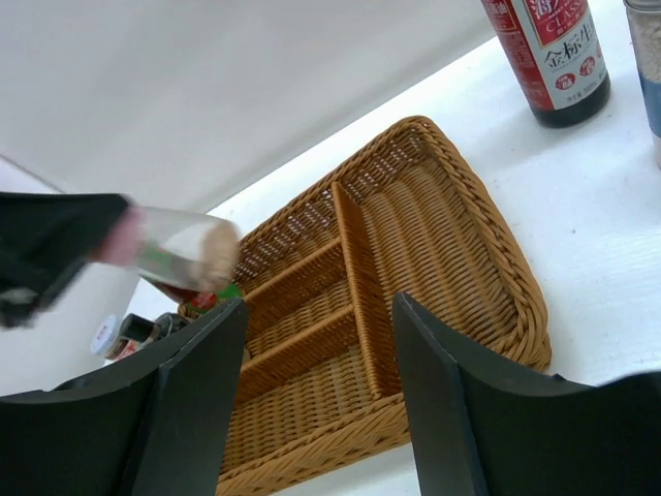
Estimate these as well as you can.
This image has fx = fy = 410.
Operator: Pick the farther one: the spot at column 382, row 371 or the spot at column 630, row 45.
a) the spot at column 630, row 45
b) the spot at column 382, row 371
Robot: a) the spot at column 630, row 45
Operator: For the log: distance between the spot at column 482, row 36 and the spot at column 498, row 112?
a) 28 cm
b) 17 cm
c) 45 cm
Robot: b) 17 cm
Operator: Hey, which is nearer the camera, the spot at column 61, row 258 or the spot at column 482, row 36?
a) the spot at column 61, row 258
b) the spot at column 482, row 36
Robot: a) the spot at column 61, row 258
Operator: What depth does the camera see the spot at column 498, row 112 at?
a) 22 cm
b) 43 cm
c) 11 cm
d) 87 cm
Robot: b) 43 cm
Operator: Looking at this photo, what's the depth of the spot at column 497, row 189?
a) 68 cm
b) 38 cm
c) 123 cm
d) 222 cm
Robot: b) 38 cm
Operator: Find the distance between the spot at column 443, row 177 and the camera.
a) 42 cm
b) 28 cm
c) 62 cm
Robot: a) 42 cm
